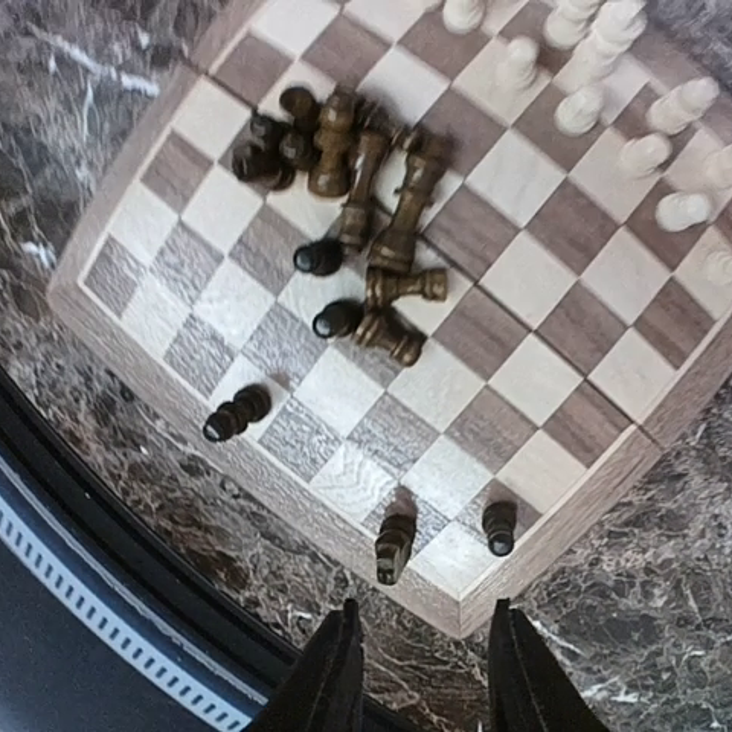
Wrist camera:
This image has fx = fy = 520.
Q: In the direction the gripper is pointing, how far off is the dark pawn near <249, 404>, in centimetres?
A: 12.5
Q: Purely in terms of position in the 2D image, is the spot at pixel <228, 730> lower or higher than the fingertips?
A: Lower.
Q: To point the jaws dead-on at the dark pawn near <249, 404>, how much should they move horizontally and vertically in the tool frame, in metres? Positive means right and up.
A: (-0.075, -0.020)
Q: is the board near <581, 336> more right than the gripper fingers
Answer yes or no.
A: Yes.
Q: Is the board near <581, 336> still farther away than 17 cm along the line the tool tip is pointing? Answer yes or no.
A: No.
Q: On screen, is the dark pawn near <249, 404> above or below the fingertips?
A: Above.
